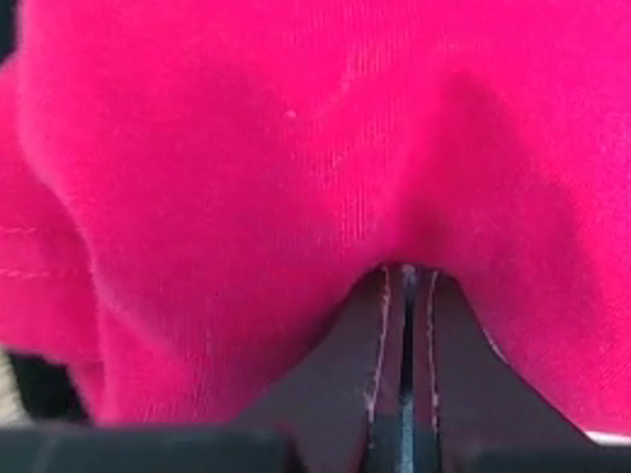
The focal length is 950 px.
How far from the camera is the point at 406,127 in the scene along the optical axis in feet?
0.465

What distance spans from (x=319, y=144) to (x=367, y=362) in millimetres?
42

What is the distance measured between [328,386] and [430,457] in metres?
0.020

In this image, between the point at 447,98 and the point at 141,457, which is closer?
the point at 141,457

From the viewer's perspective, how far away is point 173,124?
0.136m

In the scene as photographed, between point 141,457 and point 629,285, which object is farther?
point 629,285

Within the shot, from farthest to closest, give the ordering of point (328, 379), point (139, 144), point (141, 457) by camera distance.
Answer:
point (139, 144) > point (328, 379) > point (141, 457)

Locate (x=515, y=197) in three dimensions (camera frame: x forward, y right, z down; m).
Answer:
(0.143, 0.031, -0.006)

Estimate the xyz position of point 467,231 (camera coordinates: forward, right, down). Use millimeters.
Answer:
(144, 23, -1)

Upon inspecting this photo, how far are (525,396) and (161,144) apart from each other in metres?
0.066

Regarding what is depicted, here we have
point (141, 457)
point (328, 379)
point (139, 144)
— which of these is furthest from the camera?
point (139, 144)

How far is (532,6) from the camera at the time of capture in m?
0.146

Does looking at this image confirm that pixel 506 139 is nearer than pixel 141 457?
No

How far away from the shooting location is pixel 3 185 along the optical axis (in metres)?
0.155

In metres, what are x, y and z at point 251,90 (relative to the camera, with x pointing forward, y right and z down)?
(0.137, -0.009, -0.021)

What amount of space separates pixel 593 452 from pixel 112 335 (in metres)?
0.113

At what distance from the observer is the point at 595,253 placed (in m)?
0.140

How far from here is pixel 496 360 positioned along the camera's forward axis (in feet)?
0.346

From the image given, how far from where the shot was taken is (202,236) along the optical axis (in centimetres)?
13.5

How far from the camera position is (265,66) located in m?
0.138

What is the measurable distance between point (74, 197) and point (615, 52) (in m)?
0.085

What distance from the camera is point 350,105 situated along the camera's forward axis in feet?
0.458
